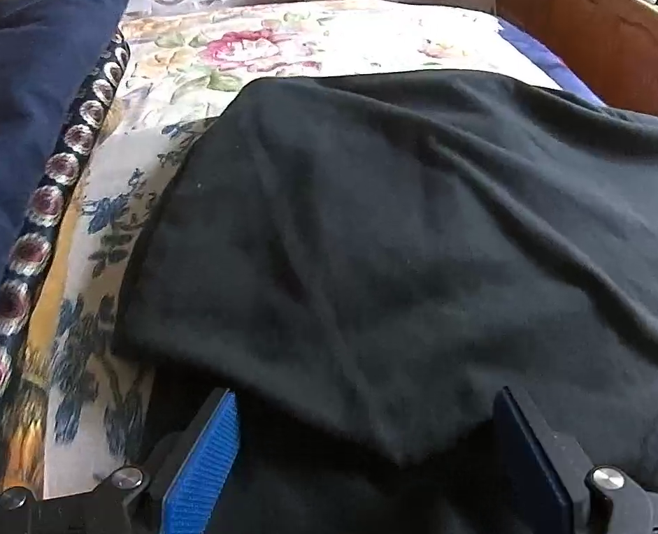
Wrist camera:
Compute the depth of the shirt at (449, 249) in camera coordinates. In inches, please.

5.7 inches.

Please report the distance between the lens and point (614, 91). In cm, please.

125.5 centimeters.

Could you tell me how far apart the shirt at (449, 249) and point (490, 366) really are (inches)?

1.7 inches.

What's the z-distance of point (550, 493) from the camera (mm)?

68 millimeters.

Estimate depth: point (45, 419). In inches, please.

4.5 inches.

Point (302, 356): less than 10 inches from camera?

Yes.

